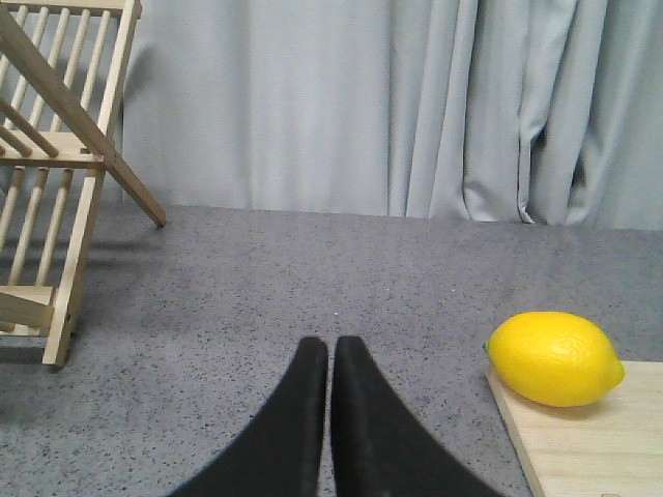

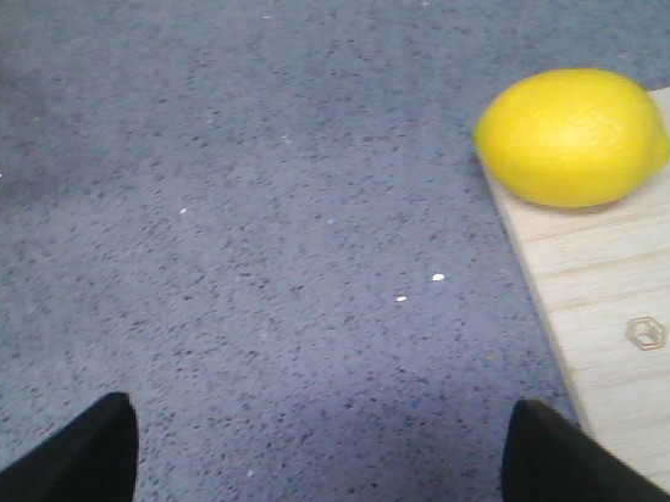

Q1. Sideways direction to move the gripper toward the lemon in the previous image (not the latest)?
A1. right

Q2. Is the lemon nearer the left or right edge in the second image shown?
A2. right

